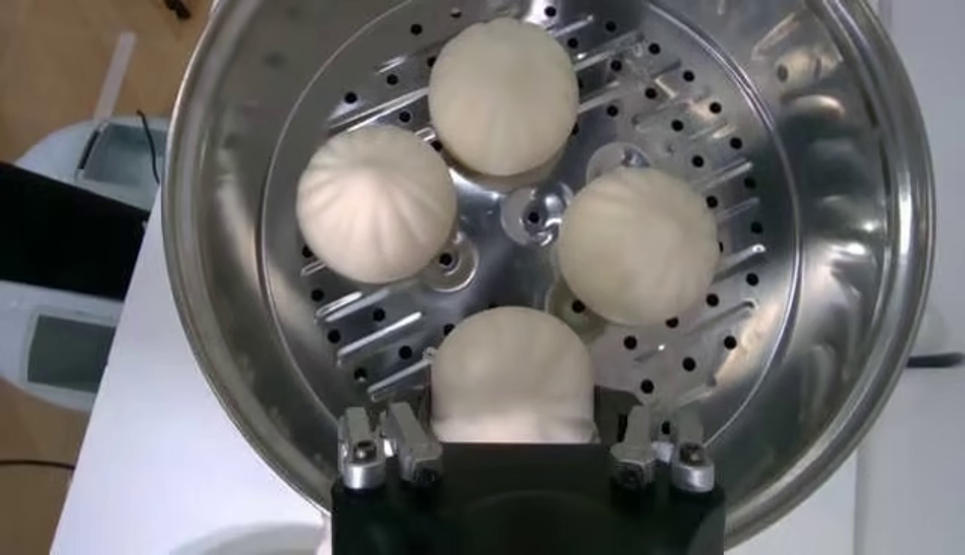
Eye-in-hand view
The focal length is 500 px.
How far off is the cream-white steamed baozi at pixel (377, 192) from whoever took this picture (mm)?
215

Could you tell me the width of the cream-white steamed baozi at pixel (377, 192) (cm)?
7.2

